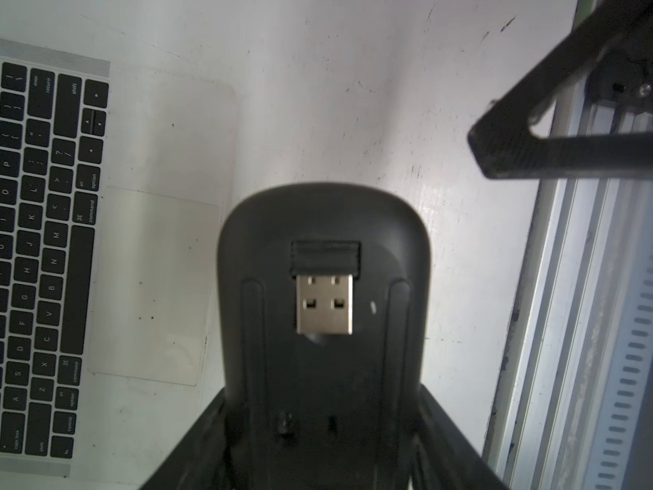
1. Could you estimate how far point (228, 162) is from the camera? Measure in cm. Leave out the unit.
21.3
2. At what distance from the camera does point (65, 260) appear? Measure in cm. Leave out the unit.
20.9
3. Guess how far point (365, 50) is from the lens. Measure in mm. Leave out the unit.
216
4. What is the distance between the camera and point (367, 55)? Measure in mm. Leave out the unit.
216
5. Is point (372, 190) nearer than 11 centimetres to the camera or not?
yes
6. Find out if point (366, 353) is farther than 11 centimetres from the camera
no
